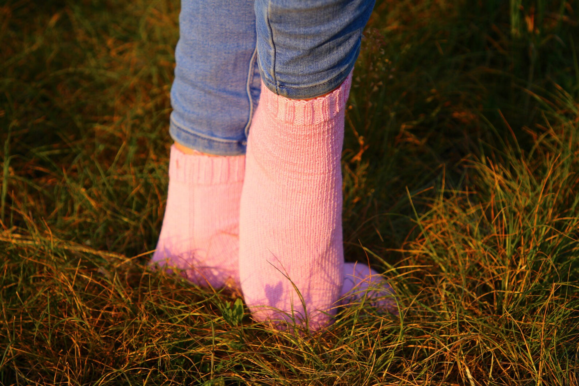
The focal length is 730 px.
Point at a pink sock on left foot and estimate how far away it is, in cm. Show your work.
Location: (202, 219)
Opposite edges: (201, 284), (203, 155)
Size in pixels = sqrt((203 - 201)**2 + (284 - 155)**2) = 129 px
Real size ~ 16.1 cm
Distance from the camera = focal length * real size / size in pixels = 730 * 16.1 / 129 = 91.1 cm
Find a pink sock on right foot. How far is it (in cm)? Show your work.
Location: (293, 209)
Opposite edges: (287, 322), (298, 101)
Size in pixels = sqrt((298 - 287)**2 + (322 - 101)**2) = 221 px
Real size ~ 24.4 cm
Distance from the camera = focal length * real size / size in pixels = 730 * 24.4 / 221 = 80.6 cm
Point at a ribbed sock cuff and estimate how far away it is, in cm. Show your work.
Location: (307, 106)
Opposite edges: (265, 107), (346, 101)
Size in pixels = sqrt((346 - 265)**2 + (107 - 101)**2) = 81 px
Real size ~ 8.1 cm
Distance from the camera = focal length * real size / size in pixels = 730 * 8.1 / 81 = 73.0 cm
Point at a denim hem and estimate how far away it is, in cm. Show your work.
Location: (309, 89)
Opposite edges: (270, 90), (353, 68)
Size in pixels = sqrt((353 - 270)**2 + (90 - 68)**2) = 86 px
Real size ~ 8.4 cm
Distance from the camera = focal length * real size / size in pixels = 730 * 8.4 / 86 = 71.3 cm
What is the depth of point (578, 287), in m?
0.817
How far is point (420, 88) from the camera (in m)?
1.155
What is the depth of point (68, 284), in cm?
86.0
